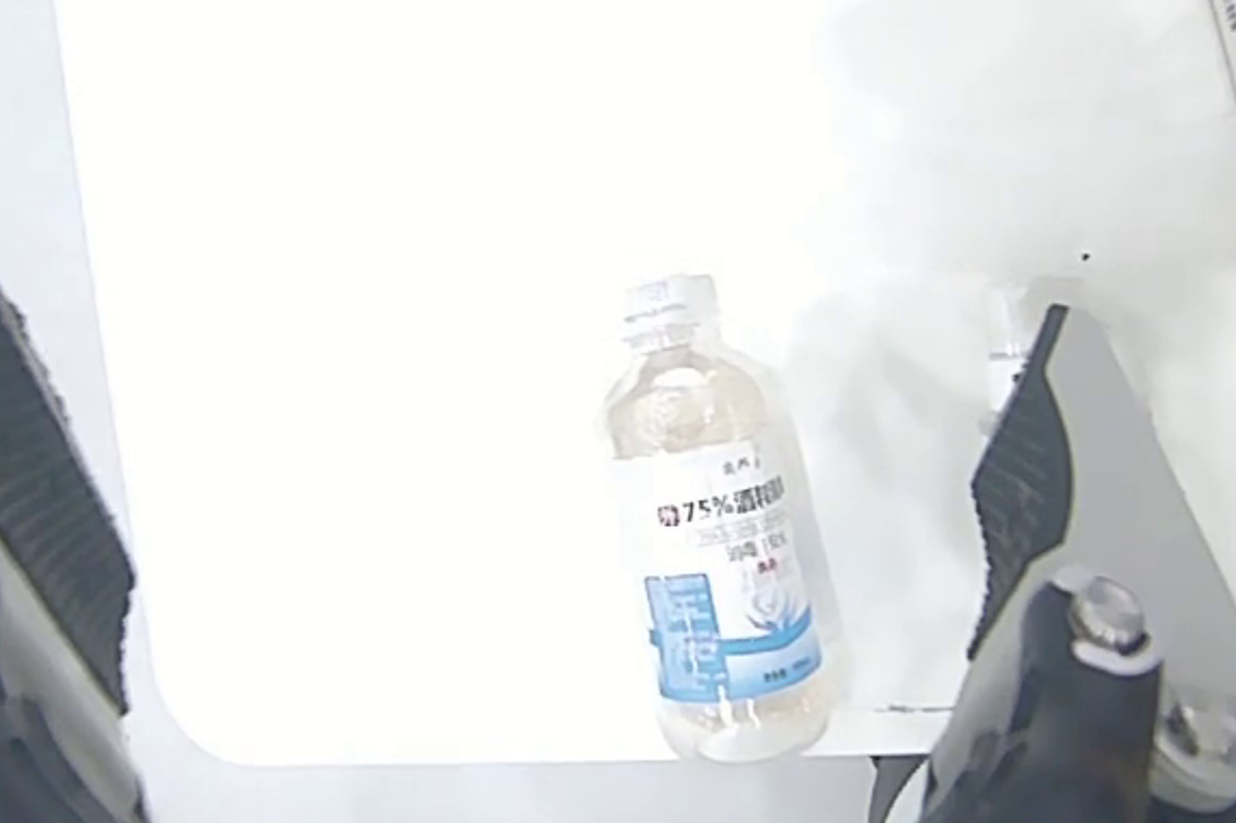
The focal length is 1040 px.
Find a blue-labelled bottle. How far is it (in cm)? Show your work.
Location: (721, 549)
Edges: (659, 278), (770, 759)
Size in the image = sqrt((770 - 659)^2 + (759 - 278)^2) = 494 px
Physical size ≈ 18.0 cm
Depth = focal length * physical size / size in the image = 1040 * 18.0 / 494 = 37.9 cm
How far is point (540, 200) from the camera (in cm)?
44.9
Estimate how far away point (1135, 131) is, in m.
0.380
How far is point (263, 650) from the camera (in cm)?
49.7
